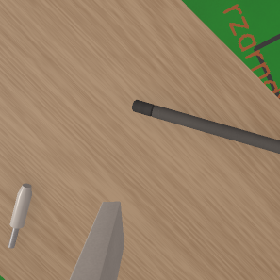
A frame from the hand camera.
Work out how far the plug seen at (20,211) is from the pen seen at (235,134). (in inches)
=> 5.8
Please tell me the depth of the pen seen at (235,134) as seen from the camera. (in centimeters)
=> 19.3
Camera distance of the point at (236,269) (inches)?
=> 8.5
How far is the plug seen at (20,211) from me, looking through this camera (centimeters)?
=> 23.9
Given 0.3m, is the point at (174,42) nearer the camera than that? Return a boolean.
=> True
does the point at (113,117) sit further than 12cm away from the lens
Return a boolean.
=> True
